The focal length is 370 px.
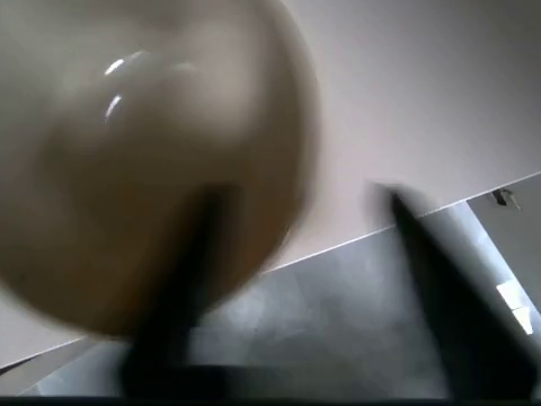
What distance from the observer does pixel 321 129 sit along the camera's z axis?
0.190 meters

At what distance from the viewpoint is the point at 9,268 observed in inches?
5.92

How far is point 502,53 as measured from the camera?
6.71 inches

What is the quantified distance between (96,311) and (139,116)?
0.090 m

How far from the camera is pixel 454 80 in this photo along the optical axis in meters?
0.175

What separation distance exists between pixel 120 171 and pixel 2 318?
5.70 inches

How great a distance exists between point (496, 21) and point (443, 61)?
0.029 metres

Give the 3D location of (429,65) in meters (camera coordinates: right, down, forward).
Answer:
(0.079, -0.068, 0.178)

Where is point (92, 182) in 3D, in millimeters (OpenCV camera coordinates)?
(-86, -10, 177)

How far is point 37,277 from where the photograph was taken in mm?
154

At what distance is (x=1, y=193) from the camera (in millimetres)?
160

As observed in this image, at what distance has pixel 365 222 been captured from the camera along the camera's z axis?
18.5 cm

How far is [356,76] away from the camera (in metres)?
0.186

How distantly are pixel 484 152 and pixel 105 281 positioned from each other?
7.33 inches

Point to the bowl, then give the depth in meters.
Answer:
(122, 147), 0.177 meters
